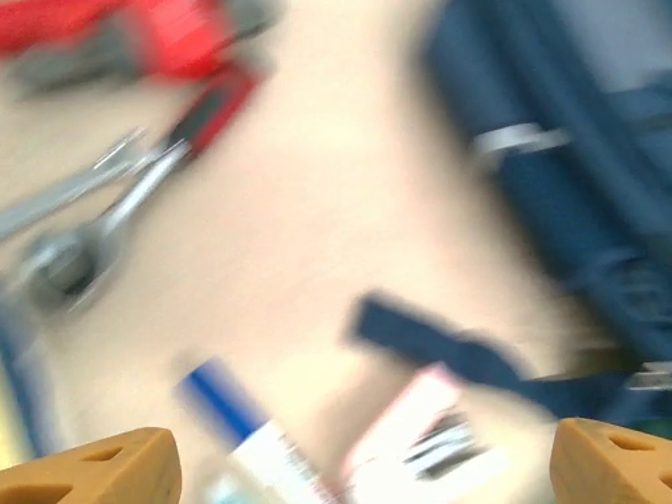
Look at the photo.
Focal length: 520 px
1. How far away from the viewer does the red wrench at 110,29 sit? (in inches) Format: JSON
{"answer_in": 9.3}
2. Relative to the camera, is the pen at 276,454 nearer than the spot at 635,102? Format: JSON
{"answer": true}
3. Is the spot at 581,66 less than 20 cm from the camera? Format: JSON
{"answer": false}
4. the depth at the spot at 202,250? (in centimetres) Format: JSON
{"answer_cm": 23.4}
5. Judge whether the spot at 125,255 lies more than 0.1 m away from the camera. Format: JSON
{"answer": true}
